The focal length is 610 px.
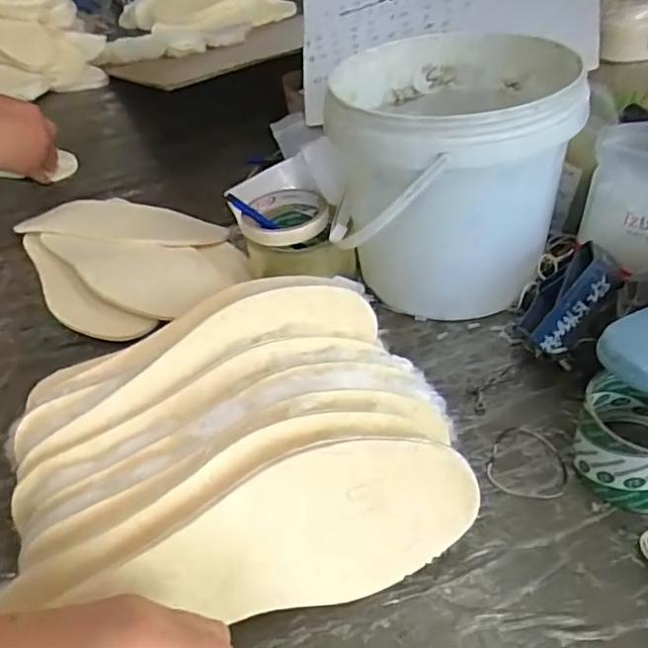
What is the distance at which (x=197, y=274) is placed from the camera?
619 millimetres

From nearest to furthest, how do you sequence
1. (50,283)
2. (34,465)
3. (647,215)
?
1. (34,465)
2. (647,215)
3. (50,283)

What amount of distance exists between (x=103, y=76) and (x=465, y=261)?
0.97 metres

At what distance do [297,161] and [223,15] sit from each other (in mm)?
870

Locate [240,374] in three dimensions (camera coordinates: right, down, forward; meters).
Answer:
(-0.061, 0.037, 0.440)

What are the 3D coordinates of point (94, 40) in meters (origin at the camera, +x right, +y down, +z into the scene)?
(-0.467, -0.577, 1.233)

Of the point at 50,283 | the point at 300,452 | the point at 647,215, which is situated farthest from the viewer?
the point at 50,283

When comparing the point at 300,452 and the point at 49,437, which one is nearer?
the point at 300,452

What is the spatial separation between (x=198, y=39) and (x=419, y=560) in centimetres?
100.3

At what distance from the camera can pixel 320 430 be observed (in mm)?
382

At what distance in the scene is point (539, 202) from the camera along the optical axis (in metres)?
0.49

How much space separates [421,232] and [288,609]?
0.31 metres

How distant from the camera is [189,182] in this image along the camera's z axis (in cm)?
84.2

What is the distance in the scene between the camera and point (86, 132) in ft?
3.51

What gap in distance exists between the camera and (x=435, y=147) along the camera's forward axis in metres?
0.44

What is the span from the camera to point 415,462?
0.36 m

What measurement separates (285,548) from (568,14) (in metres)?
0.61

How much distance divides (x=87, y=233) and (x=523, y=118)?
0.48 metres

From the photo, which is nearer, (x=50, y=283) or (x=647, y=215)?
(x=647, y=215)

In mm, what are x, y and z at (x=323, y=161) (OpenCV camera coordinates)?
(-1, -166, 618)

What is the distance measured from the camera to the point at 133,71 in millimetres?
1162

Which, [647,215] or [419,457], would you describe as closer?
[419,457]

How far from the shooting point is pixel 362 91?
1.967 ft
